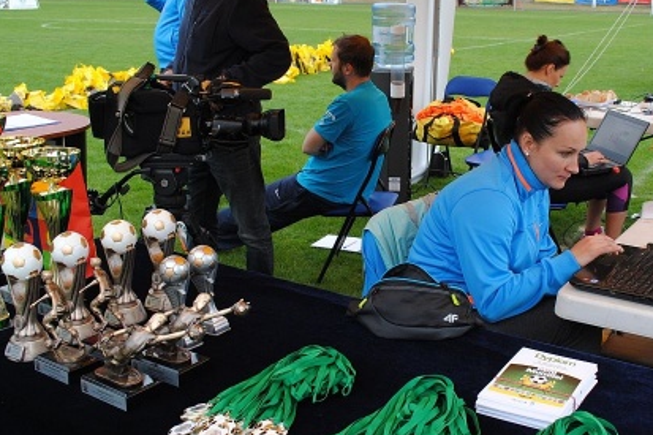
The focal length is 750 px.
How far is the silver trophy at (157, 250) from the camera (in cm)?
157.7
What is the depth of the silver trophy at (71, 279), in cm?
144.6
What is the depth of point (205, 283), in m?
1.603
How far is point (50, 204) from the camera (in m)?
1.668
